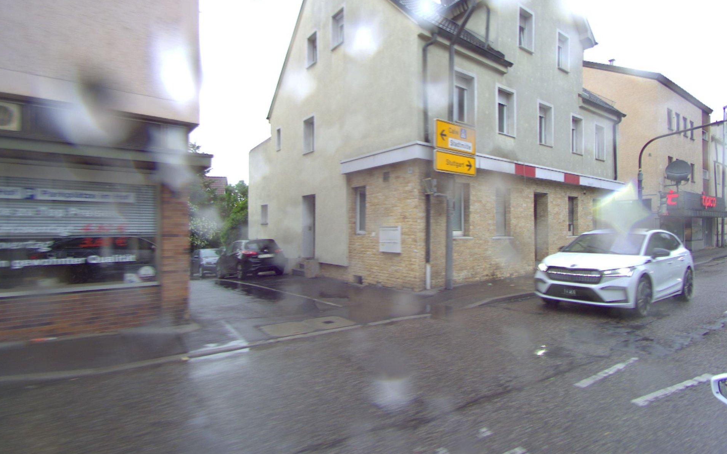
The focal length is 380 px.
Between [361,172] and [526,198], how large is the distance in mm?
5769

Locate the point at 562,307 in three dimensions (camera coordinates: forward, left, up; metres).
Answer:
(7.55, -4.01, -1.56)

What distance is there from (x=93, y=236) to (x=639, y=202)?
21.4 m

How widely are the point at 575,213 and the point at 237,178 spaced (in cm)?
1839

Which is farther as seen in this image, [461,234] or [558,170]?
[558,170]

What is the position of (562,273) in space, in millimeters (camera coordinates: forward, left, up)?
(7817, -4164, -924)

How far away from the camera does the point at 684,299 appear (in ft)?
26.3

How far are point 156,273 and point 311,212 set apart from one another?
28.6 ft

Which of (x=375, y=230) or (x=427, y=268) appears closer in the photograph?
(x=427, y=268)

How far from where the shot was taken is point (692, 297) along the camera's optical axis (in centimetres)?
825

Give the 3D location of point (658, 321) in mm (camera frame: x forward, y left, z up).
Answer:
(6174, -4877, -1496)

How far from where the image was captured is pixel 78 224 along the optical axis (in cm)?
552

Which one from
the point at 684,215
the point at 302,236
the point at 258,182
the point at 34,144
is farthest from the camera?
the point at 684,215

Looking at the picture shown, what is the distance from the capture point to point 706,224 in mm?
27543

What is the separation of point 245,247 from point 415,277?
7.42m

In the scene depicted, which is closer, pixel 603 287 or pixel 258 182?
pixel 603 287

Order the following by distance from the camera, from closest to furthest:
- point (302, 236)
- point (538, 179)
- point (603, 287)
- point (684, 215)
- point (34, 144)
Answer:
point (34, 144) < point (603, 287) < point (538, 179) < point (302, 236) < point (684, 215)

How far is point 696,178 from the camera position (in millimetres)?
25915

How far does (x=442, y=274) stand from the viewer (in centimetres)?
989

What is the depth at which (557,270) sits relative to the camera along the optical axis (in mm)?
7899

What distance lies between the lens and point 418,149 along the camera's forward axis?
9131mm

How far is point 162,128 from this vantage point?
592 centimetres

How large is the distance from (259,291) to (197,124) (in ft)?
29.1
